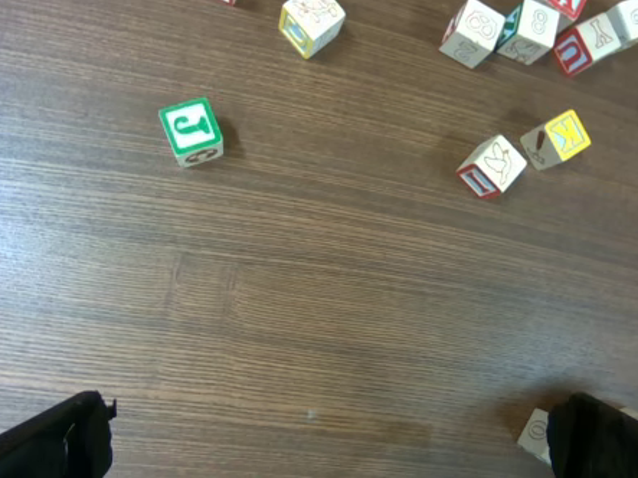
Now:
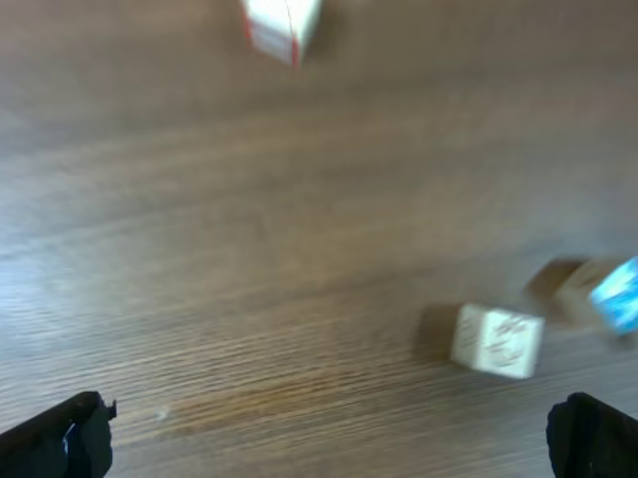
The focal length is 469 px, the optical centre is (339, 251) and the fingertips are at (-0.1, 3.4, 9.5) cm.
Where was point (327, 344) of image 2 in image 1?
[438, 404]
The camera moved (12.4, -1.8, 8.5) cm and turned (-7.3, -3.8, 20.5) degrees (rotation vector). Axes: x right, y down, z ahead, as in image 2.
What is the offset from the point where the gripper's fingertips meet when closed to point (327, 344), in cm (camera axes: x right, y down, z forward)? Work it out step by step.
Same point in image 1: (438, 404)
Lens distortion: small
Corrected for the turn = (438, 404) rotated by (7.3, 3.8, -20.5) degrees = (504, 295)
Shift in x = 504 − 327 = 177 px
Pixels from centre = 504 − 339 = 165 px
Depth = (focal length × move right − pixels from centre × move ahead) ÷ shift = (469 × 12.4 − 165 × 8.5) ÷ 177 = (5815.6 − 1402.5) ÷ 177 = 4413.1 ÷ 177 = 24.9 cm
Right of the camera = (x − centre x) × depth ÷ focal length = (327 − 339) × 24.9 ÷ 469 = -0.6 cm
Down from the camera = (y − centre y) × depth ÷ focal length = (344 − 251) × 24.9 ÷ 469 = 4.9 cm
Offset = (right, down, depth) − fingertips = (-0.6, 4.9, 24.9) − (-0.1, 3.4, 9.5) = (-0.5, 1.5, 15.4) cm
If I closed now, would that point be between the fingertips? no
